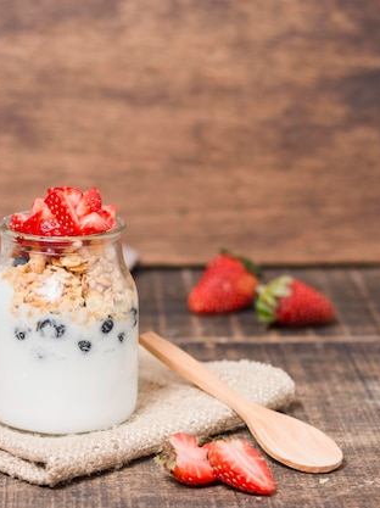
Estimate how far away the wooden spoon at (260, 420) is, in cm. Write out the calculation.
Edge pixels: (138, 339), (343, 460)
Physical size across the view ~ 10.2 cm
Apparent size = sqrt((343 - 138)**2 + (460 - 339)**2) = 238 px
Focal length ~ 1740 px
Depth = focal length * physical size / apparent size = 1740 * 10.2 / 238 = 74.6 cm
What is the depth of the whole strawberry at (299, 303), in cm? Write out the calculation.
Edge pixels: (254, 304), (332, 304)
Physical size across the view ~ 4.2 cm
Apparent size = 332 - 254 = 78 px
Depth = focal length * physical size / apparent size = 1740 * 4.2 / 78 = 93.7 cm
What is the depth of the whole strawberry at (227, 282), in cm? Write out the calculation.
Edge pixels: (188, 294), (255, 294)
Physical size across the view ~ 3.7 cm
Apparent size = 255 - 188 = 67 px
Depth = focal length * physical size / apparent size = 1740 * 3.7 / 67 = 96.1 cm
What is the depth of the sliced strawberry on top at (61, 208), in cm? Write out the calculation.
Edge pixels: (64, 186), (64, 235)
Physical size across the view ~ 2.0 cm
Apparent size = 235 - 186 = 49 px
Depth = focal length * physical size / apparent size = 1740 * 2.0 / 49 = 71.0 cm
